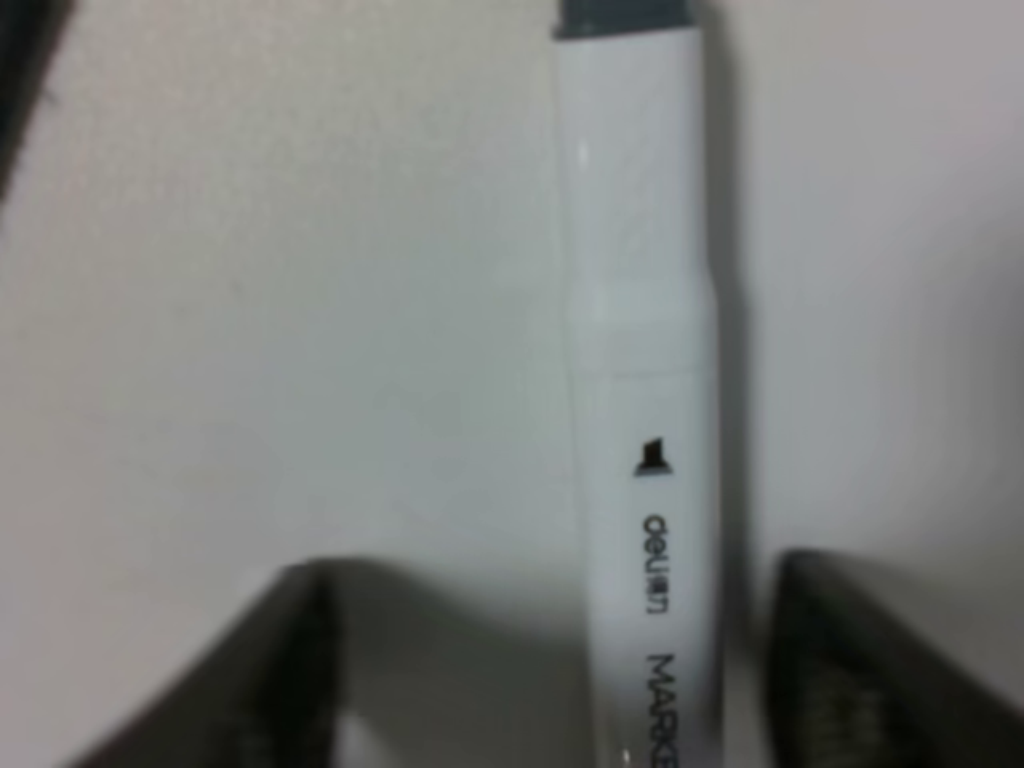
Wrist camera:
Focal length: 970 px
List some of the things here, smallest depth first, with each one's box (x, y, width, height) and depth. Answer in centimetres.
1. black object: [766, 552, 258, 216]; 9.5 cm
2. white marker pen: [557, 0, 161, 768]; 9.6 cm
3. black object: [0, 0, 72, 194]; 10.2 cm

